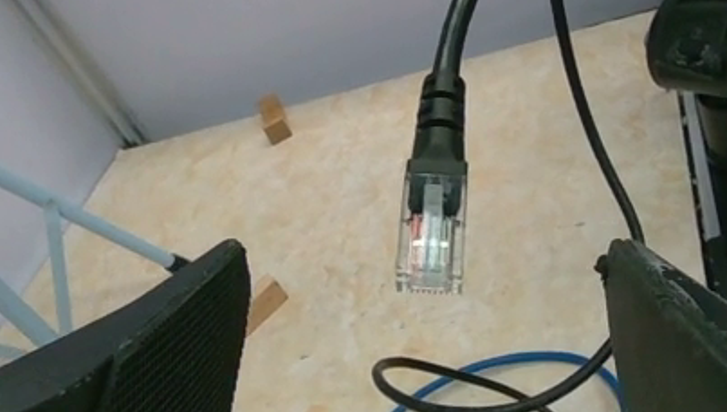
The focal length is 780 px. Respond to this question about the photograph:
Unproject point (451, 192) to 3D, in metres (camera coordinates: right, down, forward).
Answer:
(0.016, -0.002, 0.137)

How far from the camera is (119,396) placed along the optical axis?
0.293ft

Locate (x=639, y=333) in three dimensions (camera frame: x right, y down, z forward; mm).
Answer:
(44, 20, 121)

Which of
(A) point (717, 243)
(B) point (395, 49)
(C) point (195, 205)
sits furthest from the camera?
(B) point (395, 49)

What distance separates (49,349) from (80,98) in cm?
102.3

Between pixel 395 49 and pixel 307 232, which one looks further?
pixel 395 49

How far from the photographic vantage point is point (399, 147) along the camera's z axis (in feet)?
2.533

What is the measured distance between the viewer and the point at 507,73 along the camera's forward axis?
2.570 ft

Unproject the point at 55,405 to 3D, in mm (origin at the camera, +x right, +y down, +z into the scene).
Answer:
(-29, 19, 77)

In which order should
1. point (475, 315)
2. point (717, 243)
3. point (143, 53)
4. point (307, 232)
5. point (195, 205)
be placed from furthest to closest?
1. point (143, 53)
2. point (195, 205)
3. point (307, 232)
4. point (475, 315)
5. point (717, 243)

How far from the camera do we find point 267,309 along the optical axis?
2.211 feet

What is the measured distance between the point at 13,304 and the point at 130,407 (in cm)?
63.8

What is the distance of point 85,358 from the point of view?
9.3 centimetres

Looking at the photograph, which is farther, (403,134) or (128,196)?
(128,196)

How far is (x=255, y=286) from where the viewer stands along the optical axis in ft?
2.228

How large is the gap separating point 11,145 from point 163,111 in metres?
0.199

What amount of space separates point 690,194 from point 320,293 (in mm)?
308

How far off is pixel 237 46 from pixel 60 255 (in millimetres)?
388

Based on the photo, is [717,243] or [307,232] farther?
[307,232]

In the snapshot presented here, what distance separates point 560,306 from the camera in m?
0.540

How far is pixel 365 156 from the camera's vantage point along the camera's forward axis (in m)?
0.790

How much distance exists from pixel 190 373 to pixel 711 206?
19.87 inches

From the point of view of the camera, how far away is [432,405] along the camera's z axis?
511mm
